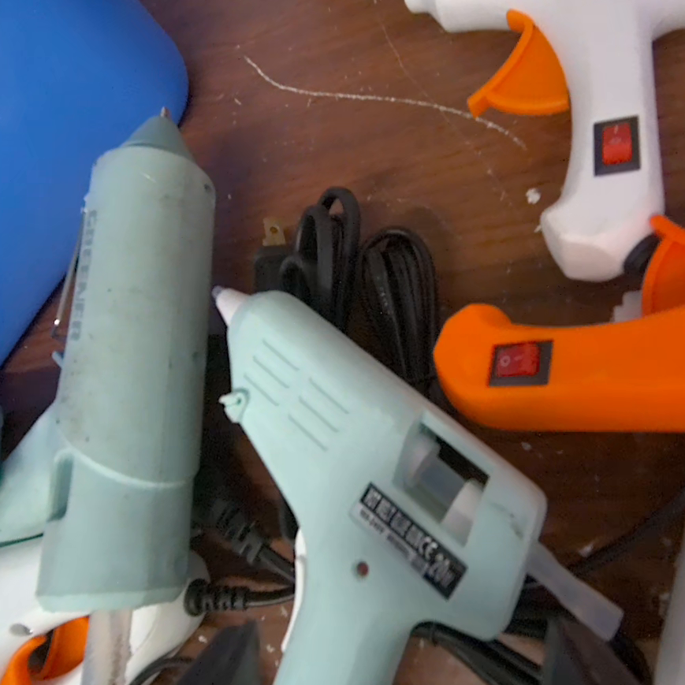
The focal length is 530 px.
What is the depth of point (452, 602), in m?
0.111
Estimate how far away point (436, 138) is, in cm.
19.5
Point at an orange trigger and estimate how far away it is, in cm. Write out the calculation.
Pixel: (525, 88)
Edges: (517, 11), (518, 114)
Size in the image = sqrt((518 - 517)**2 + (114 - 11)**2) = 103 px
Physical size ~ 3.4 cm
Depth = focal length * physical size / size in the image = 530 * 3.4 / 103 = 17.5 cm
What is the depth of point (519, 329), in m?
0.130
